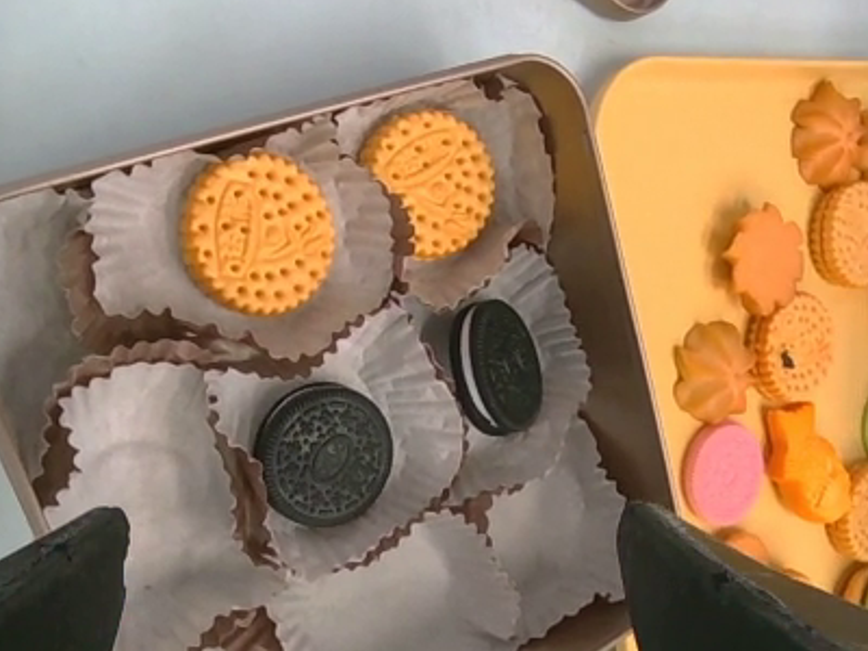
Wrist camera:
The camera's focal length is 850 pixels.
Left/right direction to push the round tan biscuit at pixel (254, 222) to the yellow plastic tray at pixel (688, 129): right.
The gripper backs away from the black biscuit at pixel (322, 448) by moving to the right.
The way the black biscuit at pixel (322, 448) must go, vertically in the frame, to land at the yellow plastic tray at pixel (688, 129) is up.
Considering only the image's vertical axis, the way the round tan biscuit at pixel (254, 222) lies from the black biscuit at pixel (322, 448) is up.
